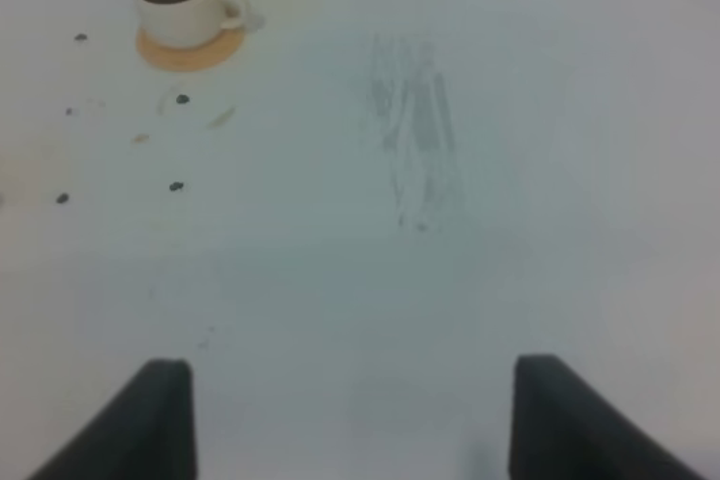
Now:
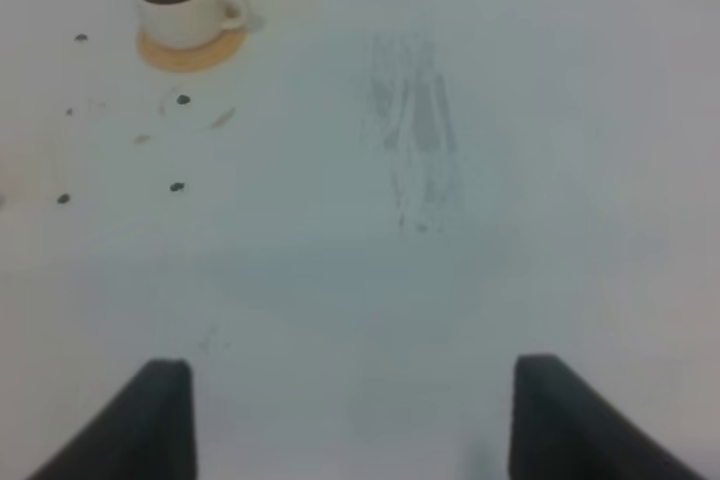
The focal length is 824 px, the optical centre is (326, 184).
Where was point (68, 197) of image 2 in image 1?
[67, 196]
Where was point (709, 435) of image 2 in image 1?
[709, 435]
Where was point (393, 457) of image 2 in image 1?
[392, 457]
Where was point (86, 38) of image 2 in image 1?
[85, 38]
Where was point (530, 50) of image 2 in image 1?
[530, 50]
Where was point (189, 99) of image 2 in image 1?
[188, 98]
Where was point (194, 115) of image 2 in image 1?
[193, 115]
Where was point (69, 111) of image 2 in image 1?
[68, 111]
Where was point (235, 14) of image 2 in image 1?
[234, 13]
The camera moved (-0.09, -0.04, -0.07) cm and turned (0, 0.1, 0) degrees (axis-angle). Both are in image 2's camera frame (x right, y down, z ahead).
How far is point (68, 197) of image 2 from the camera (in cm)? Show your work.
Same point in image 1: (67, 196)
Lens distortion: small
With the camera's turn undone = (67, 196) rotated by (0, -0.1, 0) degrees = (65, 196)
Disparity in x = 65 − 68 = -3 px, too small to triangulate
Depth by eye ≈ 47.9 cm
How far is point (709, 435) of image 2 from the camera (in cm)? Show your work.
Same point in image 1: (709, 435)
Lens distortion: small
With the camera's turn undone = (709, 435) rotated by (0, -0.1, 0) degrees = (707, 435)
Disparity in x = 707 − 709 = -2 px, too small to triangulate
Depth by eye ≈ 35.7 cm
